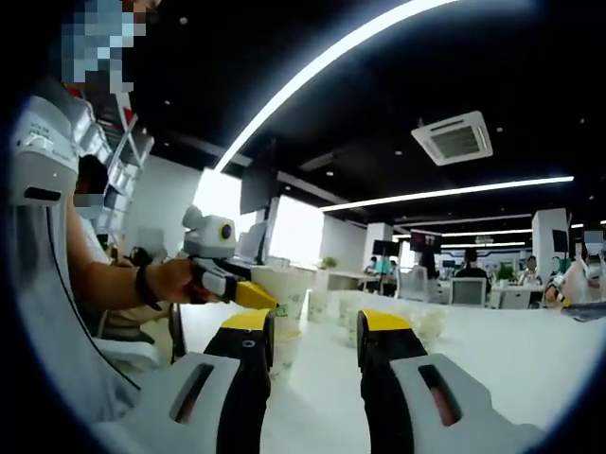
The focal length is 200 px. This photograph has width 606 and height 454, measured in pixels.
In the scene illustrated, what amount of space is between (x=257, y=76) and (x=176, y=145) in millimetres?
2913

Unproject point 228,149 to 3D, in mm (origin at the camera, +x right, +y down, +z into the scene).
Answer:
(-1576, -1340, 3391)

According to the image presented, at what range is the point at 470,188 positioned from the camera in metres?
2.896

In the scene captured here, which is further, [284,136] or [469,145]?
[284,136]

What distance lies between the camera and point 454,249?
18.693 ft

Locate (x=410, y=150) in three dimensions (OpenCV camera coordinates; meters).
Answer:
(1.554, -1.108, 2.769)

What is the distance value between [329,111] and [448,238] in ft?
19.653

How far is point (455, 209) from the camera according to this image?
14.289ft

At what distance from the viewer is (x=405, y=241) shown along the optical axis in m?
6.401

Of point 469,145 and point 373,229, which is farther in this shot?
point 373,229

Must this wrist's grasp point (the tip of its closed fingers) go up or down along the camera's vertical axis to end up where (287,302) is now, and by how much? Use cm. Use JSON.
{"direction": "down", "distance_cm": 3.3}

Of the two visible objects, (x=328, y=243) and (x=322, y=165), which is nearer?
(x=322, y=165)

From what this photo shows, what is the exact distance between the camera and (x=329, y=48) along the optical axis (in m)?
1.214

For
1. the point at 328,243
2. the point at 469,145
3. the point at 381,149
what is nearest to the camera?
the point at 469,145

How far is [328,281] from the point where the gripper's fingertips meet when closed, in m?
4.235

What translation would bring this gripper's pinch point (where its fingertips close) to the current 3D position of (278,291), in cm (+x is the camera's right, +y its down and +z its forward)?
(-4.7, 2.0, 7.4)

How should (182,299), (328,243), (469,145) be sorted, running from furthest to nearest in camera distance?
(328,243) > (469,145) > (182,299)

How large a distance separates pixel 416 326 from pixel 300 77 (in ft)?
6.816

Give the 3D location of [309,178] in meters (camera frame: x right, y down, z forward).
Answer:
(-0.072, -1.023, 4.756)

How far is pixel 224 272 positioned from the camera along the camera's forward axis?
0.224 m

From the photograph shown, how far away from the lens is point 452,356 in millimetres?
272

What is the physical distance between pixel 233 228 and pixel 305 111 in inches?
107.11

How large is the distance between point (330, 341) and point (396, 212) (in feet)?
19.295

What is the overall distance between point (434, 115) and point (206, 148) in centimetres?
419.8

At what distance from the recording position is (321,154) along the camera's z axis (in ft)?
11.840

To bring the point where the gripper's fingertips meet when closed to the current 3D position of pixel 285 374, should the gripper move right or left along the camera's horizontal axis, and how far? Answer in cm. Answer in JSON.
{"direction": "left", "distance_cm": 4.4}

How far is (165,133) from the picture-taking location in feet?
10.539
